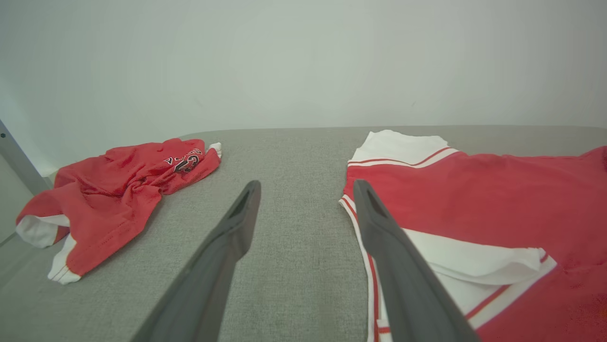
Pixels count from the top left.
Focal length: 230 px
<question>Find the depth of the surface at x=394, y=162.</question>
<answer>around 30.5 cm</answer>
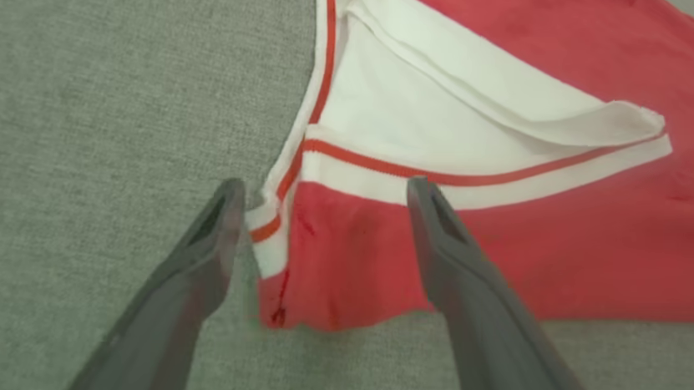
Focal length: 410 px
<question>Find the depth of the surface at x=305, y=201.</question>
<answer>around 12.6 cm</answer>
